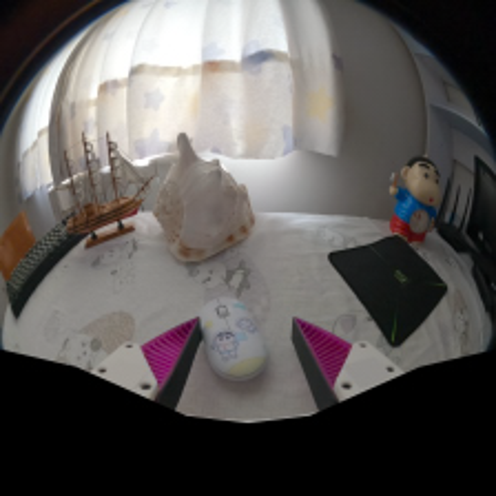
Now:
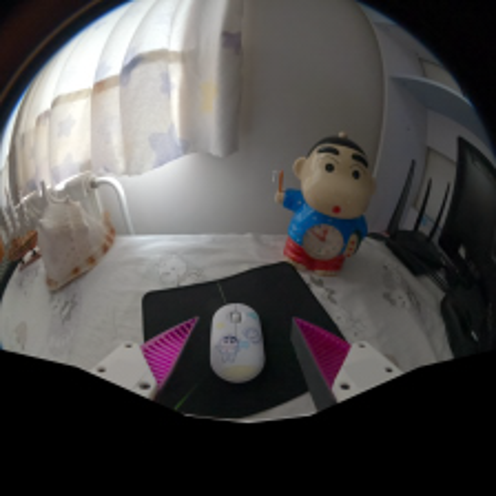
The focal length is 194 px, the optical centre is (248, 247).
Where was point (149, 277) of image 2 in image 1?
[320, 243]
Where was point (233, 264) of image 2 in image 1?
[370, 235]
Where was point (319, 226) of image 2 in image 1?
[418, 211]
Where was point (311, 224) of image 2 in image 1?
[414, 209]
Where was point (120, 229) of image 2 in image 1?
hidden
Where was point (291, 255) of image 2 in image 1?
[398, 231]
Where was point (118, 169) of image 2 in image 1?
[234, 152]
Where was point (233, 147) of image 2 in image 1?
[340, 149]
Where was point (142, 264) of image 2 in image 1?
[305, 233]
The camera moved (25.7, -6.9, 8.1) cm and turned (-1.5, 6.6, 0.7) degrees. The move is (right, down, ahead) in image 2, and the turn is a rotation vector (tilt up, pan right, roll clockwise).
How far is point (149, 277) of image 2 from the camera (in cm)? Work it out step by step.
In image 1: (320, 243)
Lens distortion: too large to triangulate
Depth by eye ≈ 28.6 cm
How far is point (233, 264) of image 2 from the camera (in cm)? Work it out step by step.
In image 1: (370, 235)
Lens distortion: too large to triangulate
Depth by eye ≈ 32.5 cm
